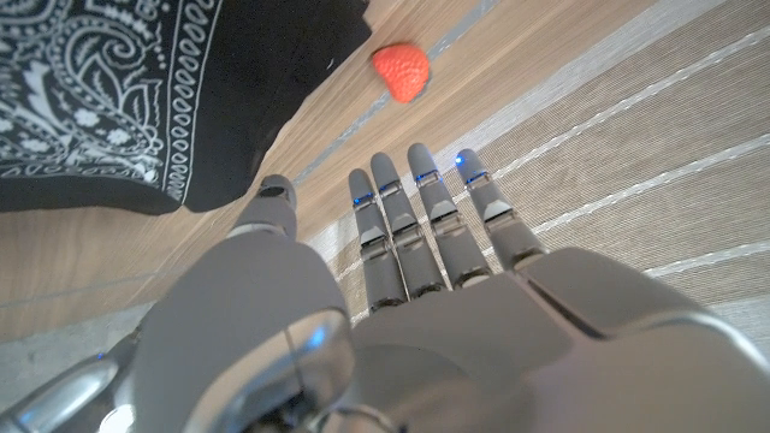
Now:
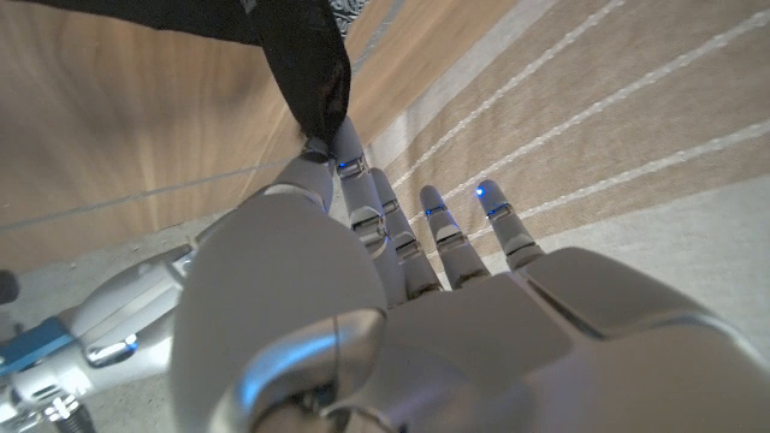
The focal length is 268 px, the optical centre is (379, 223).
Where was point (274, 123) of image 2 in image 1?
[184, 235]
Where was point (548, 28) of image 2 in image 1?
[452, 180]
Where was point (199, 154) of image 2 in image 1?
[69, 269]
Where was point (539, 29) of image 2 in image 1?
[446, 179]
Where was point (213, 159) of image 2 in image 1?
[92, 271]
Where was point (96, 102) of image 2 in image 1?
out of view
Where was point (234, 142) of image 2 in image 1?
[125, 255]
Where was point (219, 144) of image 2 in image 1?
[103, 259]
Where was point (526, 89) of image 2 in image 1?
hidden
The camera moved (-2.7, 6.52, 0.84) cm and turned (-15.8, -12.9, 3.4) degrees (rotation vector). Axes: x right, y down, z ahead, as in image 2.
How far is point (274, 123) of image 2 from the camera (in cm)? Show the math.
Same point in image 1: (184, 235)
Lens distortion: small, but non-square pixels can throw off triangulation
Depth by eye ≈ 43.3 cm
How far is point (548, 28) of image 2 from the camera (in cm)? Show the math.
Same point in image 1: (452, 180)
Lens distortion: small, but non-square pixels can throw off triangulation
Depth by eye ≈ 43.6 cm
